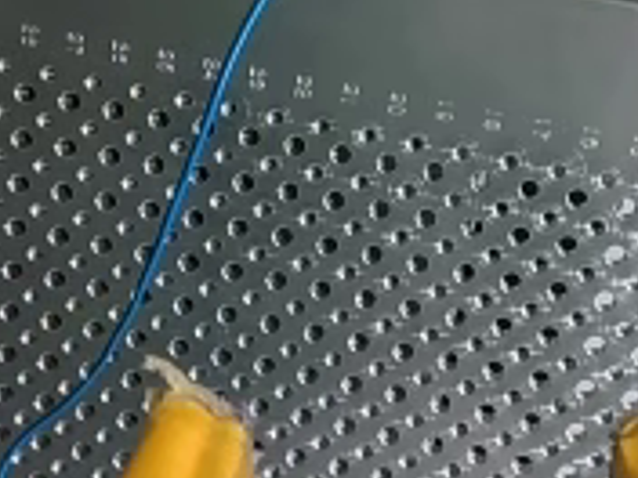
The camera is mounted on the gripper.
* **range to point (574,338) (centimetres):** 44
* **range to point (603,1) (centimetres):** 42
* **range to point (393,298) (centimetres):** 46
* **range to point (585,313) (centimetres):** 44
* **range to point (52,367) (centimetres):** 50
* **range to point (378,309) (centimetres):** 46
